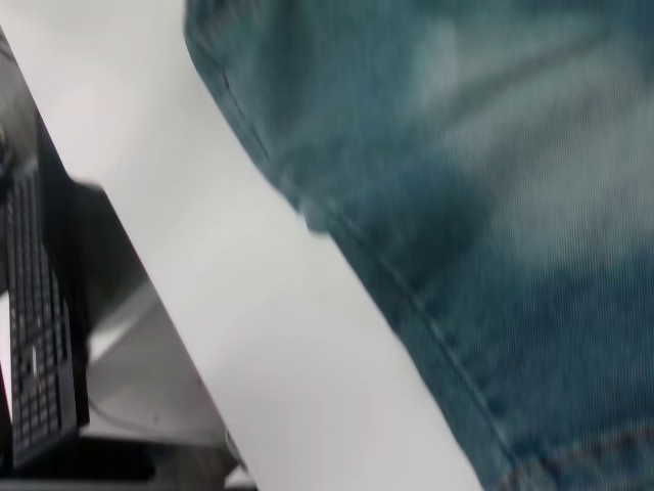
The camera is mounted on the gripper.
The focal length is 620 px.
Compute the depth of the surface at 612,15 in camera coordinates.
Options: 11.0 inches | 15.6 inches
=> 11.0 inches
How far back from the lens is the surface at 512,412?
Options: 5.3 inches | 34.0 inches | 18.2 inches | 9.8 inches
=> 9.8 inches
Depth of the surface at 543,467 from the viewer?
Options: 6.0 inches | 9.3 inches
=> 9.3 inches
